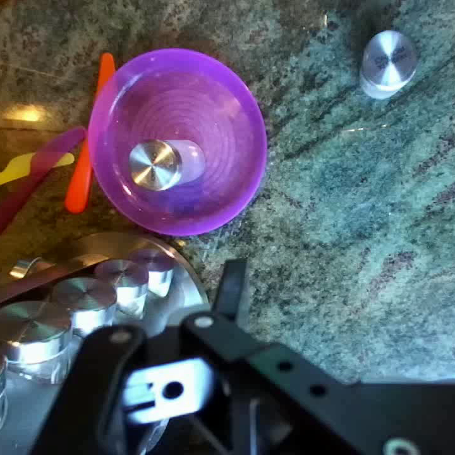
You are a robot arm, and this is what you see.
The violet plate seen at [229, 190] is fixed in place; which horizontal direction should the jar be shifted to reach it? Right
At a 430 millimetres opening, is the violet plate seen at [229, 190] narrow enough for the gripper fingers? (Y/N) Y
